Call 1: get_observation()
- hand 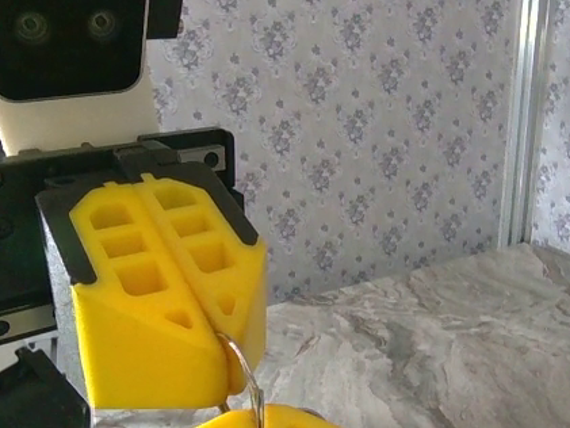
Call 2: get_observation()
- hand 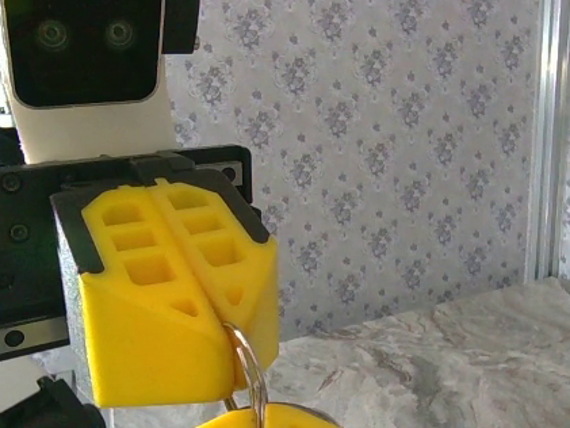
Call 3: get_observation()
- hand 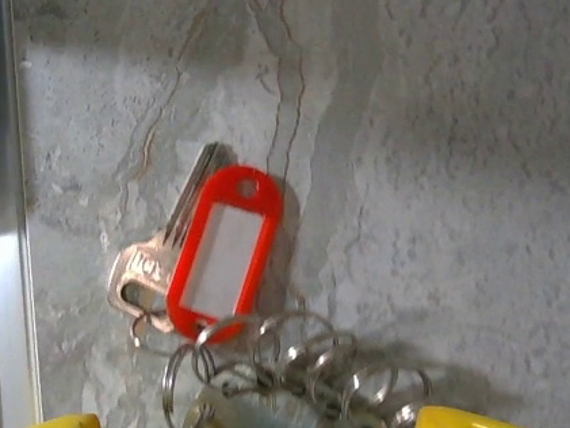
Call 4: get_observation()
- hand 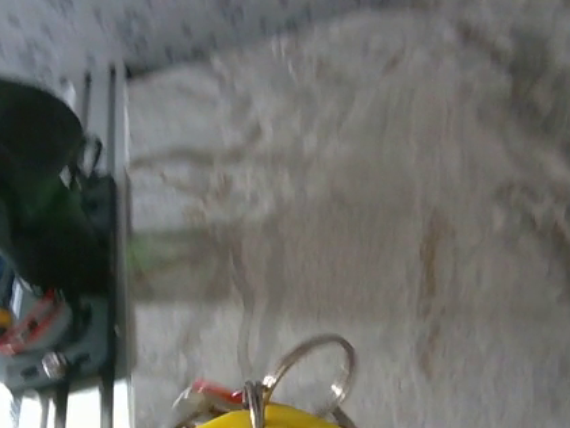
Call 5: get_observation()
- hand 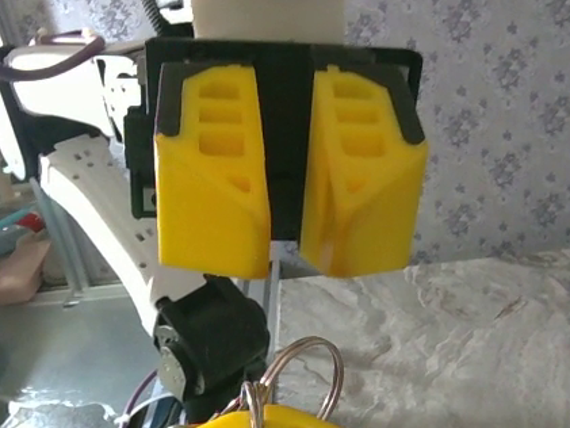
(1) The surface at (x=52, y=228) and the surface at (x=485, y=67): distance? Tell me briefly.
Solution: About 60.9 centimeters.
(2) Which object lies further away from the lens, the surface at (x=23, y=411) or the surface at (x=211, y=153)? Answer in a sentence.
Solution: That's the surface at (x=23, y=411).
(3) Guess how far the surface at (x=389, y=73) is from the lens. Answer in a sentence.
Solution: I'd say 15.6 centimeters.
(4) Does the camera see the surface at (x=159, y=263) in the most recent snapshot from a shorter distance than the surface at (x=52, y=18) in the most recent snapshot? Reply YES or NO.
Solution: YES
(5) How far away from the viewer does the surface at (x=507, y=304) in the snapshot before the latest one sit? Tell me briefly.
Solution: Depth: 30.7 centimeters.
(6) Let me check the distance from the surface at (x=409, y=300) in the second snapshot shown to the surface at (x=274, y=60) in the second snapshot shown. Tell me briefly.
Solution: Just about 43.6 centimeters.
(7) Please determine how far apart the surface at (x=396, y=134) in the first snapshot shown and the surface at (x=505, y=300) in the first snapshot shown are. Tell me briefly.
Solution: ~28.4 centimeters
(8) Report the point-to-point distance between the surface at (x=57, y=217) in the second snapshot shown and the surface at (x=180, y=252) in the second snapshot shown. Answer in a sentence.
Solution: That's roughly 3.4 centimeters.
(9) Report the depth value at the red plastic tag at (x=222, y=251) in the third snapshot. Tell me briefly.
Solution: Approximately 14.2 centimeters.
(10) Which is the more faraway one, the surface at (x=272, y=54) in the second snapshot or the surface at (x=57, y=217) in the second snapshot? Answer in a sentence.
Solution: The surface at (x=272, y=54) in the second snapshot is more distant.
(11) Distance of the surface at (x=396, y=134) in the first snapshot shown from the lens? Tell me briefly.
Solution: About 81.6 centimeters.
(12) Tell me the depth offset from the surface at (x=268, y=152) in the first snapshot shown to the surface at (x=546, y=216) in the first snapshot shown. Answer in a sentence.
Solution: The gap is 14.8 centimeters.
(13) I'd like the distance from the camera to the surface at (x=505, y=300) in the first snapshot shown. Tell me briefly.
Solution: Close to 72.6 centimeters.
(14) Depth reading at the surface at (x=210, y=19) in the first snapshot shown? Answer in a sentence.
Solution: The surface at (x=210, y=19) in the first snapshot shown sits about 67.0 centimeters away.
